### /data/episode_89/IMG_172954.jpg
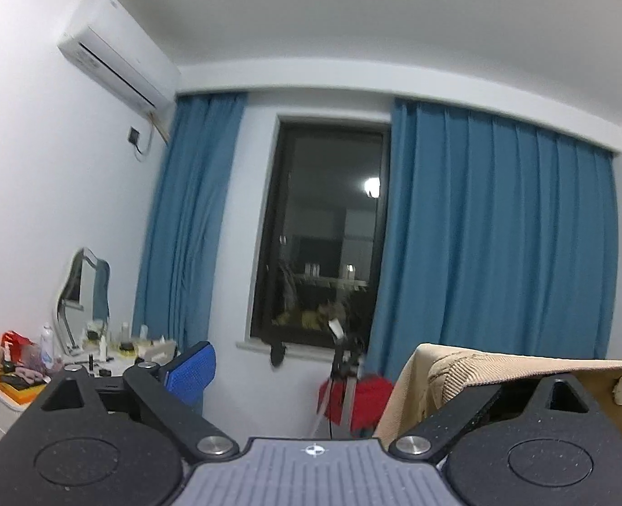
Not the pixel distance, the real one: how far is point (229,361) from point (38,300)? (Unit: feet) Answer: 3.9 feet
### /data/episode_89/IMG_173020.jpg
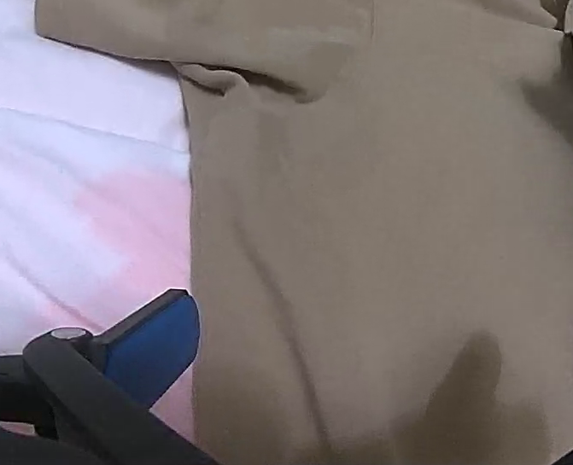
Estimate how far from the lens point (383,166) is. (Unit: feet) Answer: 0.8 feet
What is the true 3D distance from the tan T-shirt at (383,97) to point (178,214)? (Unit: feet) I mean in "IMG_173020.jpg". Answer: 0.3 feet
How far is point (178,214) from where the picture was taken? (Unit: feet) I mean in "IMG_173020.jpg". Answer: 0.7 feet
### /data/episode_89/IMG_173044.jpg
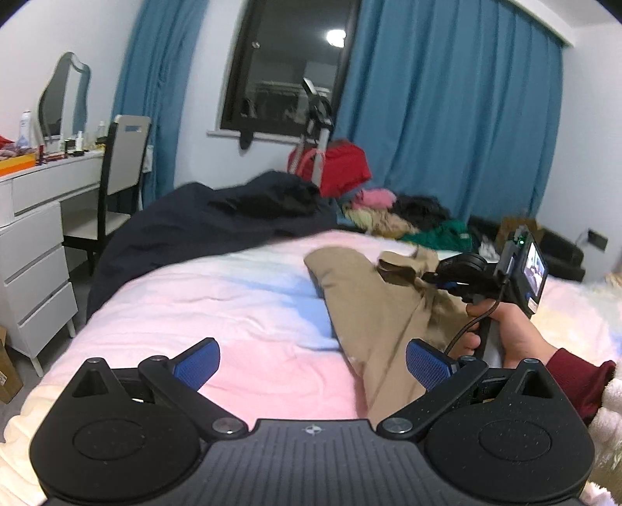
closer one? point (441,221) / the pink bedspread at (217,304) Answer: the pink bedspread at (217,304)
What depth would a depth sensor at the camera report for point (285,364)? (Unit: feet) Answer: 1.0 feet
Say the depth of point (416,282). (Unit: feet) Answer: 1.5 feet
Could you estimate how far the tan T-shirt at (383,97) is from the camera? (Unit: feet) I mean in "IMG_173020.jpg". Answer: 0.8 feet
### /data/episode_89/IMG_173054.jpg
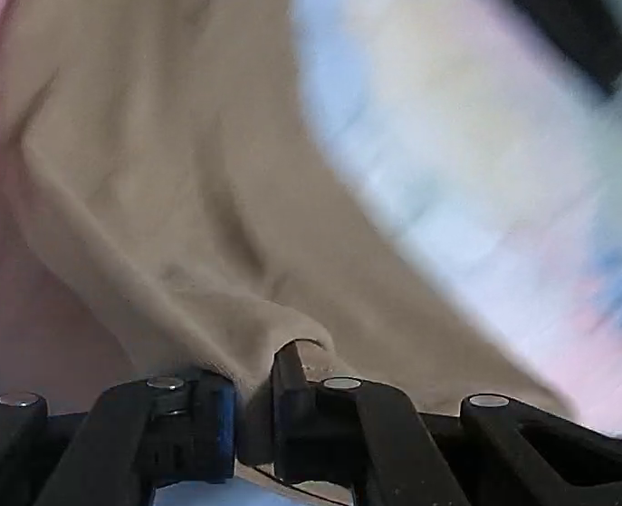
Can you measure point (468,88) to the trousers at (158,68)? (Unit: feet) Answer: 1.6 feet
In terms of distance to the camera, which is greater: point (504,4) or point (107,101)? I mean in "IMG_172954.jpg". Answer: point (107,101)
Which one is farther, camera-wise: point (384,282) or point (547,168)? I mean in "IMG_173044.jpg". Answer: point (547,168)
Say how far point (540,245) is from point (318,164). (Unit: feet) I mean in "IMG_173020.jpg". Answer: 0.3 feet
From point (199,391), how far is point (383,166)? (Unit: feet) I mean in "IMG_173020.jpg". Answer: 0.4 feet
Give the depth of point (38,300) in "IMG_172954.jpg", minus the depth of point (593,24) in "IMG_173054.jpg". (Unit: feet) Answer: -2.2 feet
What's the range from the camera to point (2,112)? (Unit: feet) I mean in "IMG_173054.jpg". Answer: 1.0 feet
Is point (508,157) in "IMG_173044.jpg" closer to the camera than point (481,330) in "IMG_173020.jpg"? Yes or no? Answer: no
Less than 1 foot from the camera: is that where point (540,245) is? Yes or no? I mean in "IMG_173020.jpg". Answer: yes
